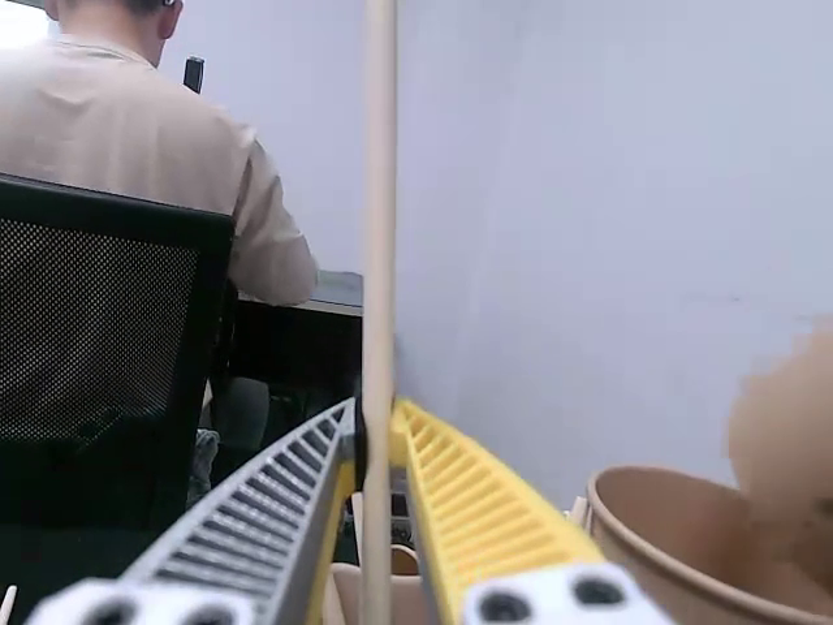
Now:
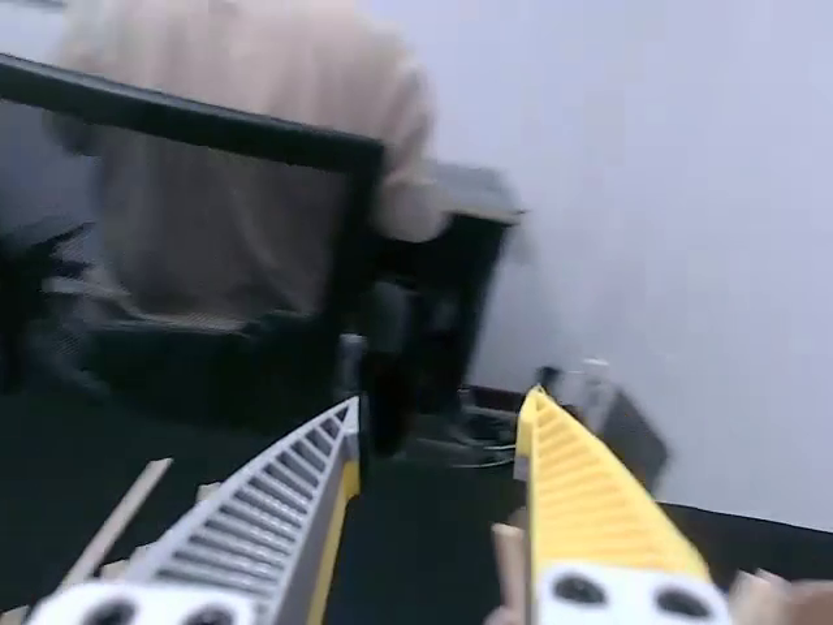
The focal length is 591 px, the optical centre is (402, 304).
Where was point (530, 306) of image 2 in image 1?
hidden
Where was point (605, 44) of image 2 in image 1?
[441, 161]
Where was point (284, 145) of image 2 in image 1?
[121, 227]
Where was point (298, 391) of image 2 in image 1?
[146, 497]
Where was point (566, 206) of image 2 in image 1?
[424, 304]
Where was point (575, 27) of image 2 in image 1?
[414, 147]
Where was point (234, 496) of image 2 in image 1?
on the gripper
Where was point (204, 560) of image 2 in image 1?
on the gripper
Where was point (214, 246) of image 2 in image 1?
[42, 340]
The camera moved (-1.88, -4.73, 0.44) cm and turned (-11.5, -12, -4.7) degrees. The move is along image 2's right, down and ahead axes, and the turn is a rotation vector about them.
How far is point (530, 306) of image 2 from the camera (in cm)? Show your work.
Same point in image 1: hidden, so can't triangulate
Depth ≈ 171.3 cm
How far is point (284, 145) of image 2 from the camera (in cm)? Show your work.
Same point in image 1: (121, 227)
Lens distortion: small
Corrected for the turn = (121, 227) rotated by (11.5, 12, 4.7) degrees = (263, 94)
Shift in y = 94 − 145 = -51 px
Pixels from centre = 94 − 304 = -210 px
Depth = (focal length × move down − pixels from centre × move ahead) ÷ shift = (591 × (-4.73) − (-210) × 0.44) ÷ (-51) = (-2795.43 − (-92.4)) ÷ (-51) = -2703.03 ÷ (-51) = 53.0 cm
